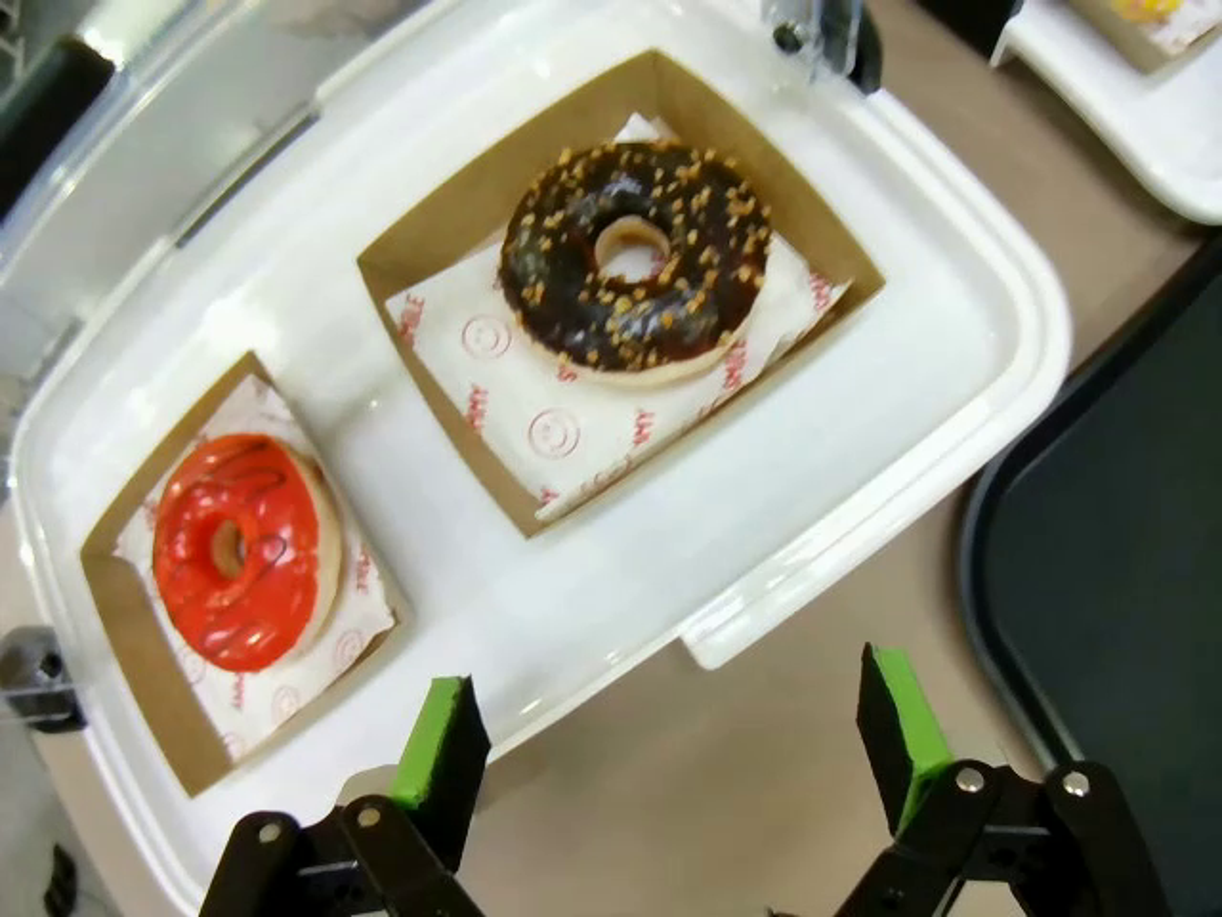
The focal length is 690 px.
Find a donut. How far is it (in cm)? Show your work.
Position in the image: (676, 199)
Endpoints: (506, 233), (760, 287)
Size in pixels = √((760 - 506)² + (287 - 233)²) = 260 px
Physical size ≈ 8.8 cm
Depth = focal length × physical size / size in pixels = 690 × 8.8 / 260 = 23.4 cm
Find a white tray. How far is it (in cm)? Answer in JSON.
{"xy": [732, 530], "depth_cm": 23.6}
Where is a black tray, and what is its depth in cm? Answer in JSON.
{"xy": [1093, 526], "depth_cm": 21.2}
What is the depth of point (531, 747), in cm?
24.3
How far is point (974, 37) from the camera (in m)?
0.24
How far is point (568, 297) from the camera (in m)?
0.22
